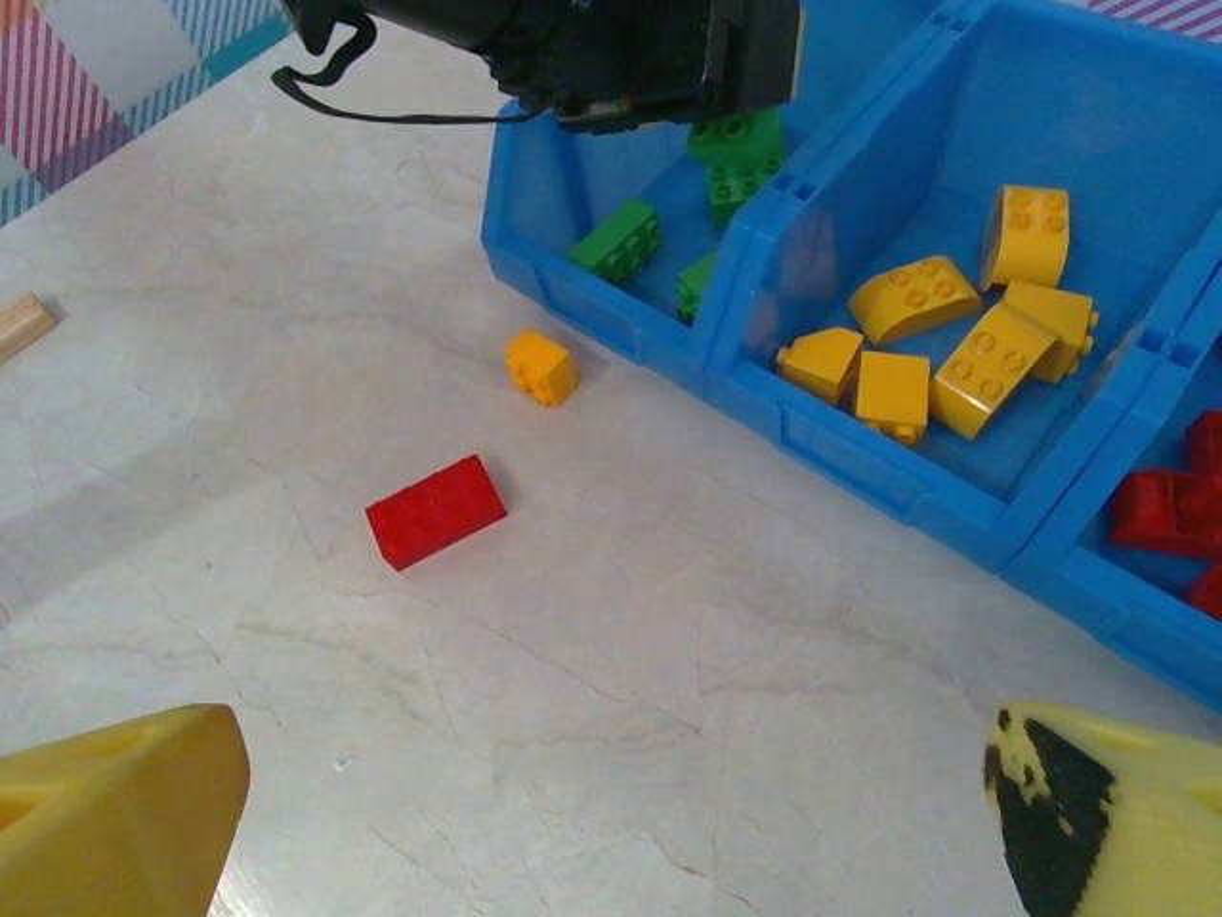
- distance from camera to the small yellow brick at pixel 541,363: 394mm
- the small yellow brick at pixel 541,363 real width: 41mm
